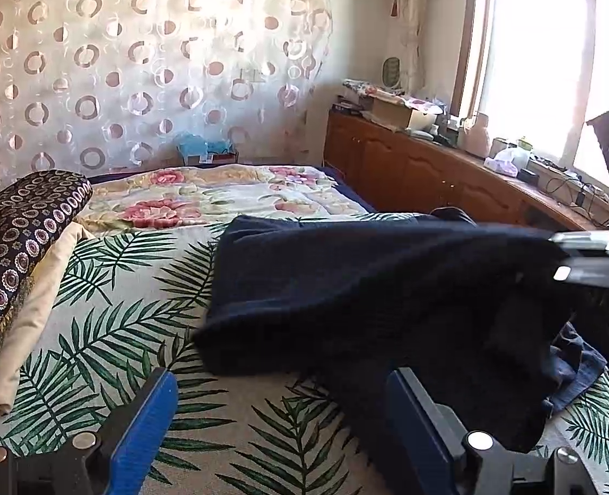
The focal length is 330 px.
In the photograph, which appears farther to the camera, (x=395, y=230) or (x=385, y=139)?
(x=385, y=139)

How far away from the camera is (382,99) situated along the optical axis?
172.5cm

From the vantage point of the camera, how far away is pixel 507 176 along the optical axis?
1.285 meters

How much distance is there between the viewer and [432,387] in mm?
185

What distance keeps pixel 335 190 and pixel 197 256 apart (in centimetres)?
111.5

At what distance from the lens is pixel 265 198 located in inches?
47.34

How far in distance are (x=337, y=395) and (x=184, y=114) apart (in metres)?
1.953

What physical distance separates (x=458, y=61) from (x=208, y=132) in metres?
1.571

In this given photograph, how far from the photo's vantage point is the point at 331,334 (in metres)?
0.207

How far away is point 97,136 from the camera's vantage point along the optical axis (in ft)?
5.163

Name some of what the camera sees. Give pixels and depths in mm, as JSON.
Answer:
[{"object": "palm-leaf sheet", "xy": [247, 445], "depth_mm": 161}]

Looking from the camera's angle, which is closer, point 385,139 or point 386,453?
point 386,453

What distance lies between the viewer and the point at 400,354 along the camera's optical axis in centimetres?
19.9

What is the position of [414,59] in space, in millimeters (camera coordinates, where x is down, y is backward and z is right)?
(-1220, -1829, 715)

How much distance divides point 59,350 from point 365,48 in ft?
7.995

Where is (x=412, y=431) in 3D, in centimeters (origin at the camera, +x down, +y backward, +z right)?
(5.2, -8.2, 3.2)

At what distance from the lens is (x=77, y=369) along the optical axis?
7.01 inches

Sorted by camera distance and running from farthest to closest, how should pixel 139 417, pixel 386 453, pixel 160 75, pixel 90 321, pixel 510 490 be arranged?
1. pixel 160 75
2. pixel 90 321
3. pixel 386 453
4. pixel 139 417
5. pixel 510 490
